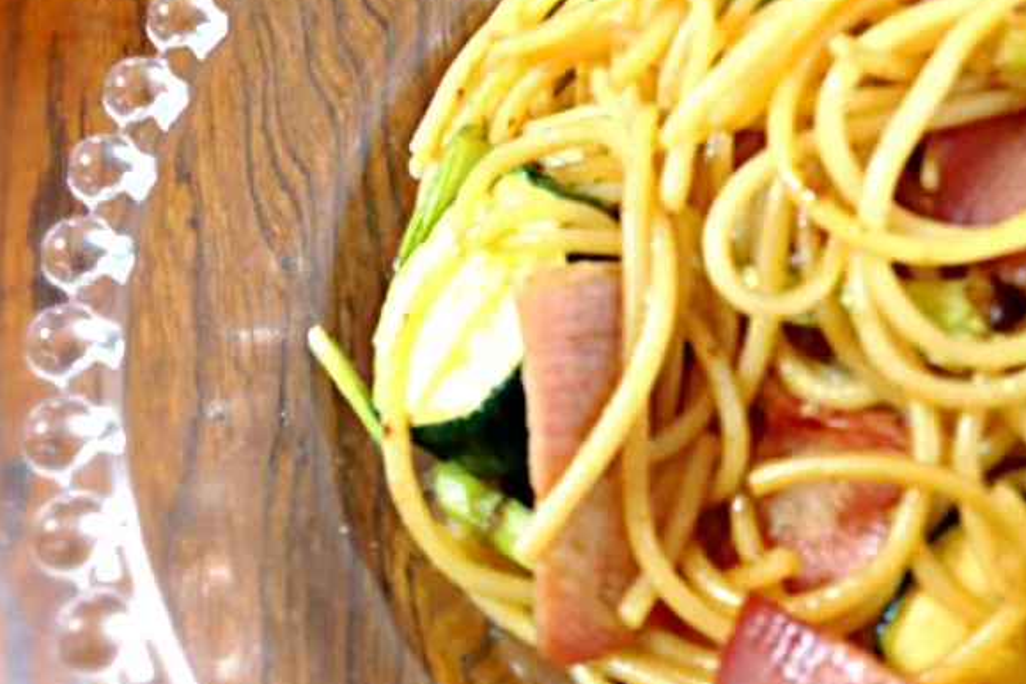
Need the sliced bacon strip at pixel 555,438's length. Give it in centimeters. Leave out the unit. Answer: 4.5
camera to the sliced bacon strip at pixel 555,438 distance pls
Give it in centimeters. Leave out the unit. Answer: 22.9
